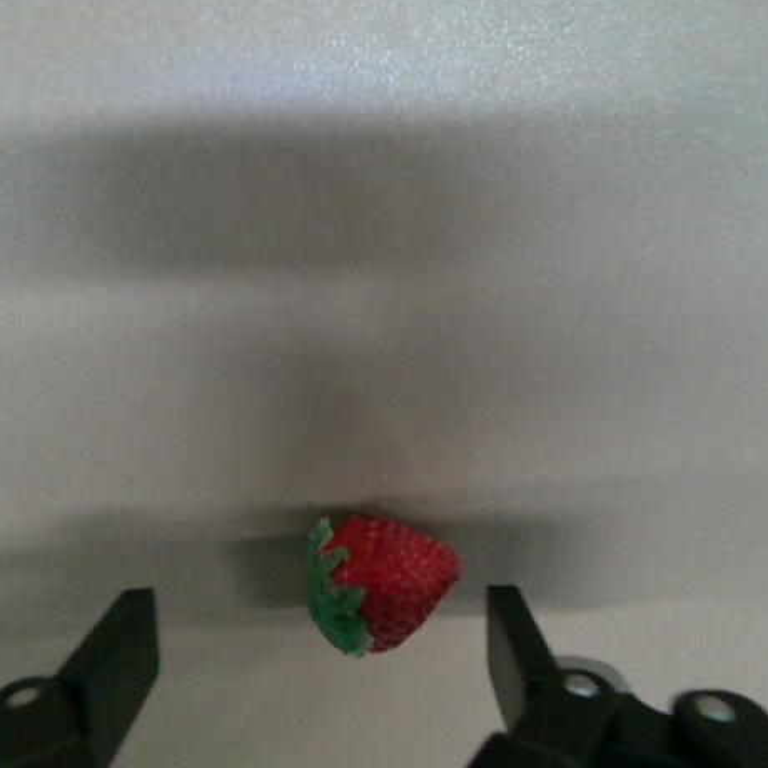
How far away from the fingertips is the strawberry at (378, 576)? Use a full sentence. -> The gap from the gripper tips to the strawberry at (378, 576) is around 1.2 inches.
